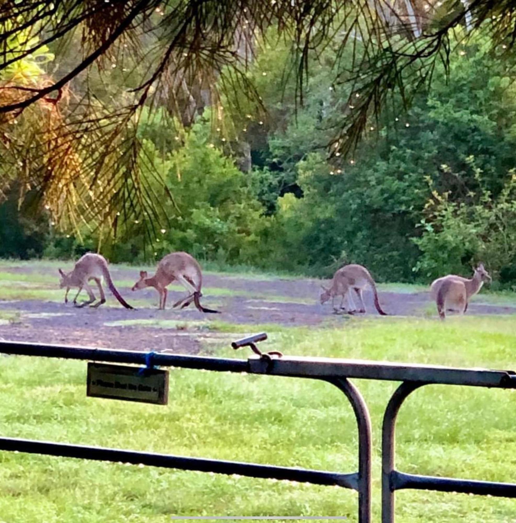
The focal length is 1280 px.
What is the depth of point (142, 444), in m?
4.56
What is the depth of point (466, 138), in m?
4.58
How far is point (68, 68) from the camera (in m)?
4.17
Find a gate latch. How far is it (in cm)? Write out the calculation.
Position in the image: (253, 345)
Endpoints: (237, 339), (282, 355)
Size in the image = sqrt((282 - 237)**2 + (355 - 339)**2) = 48 px
Real size ~ 12.9 cm
Depth = focal length * real size / size in the image = 1280 * 12.9 / 48 = 344.0 cm
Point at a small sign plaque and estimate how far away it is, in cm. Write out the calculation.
Position in the image: (128, 383)
Endpoints: (87, 378), (168, 388)
Size in the image = sqrt((168 - 87)**2 + (388 - 378)**2) = 82 px
Real size ~ 22.2 cm
Depth = focal length * real size / size in the image = 1280 * 22.2 / 82 = 346.5 cm
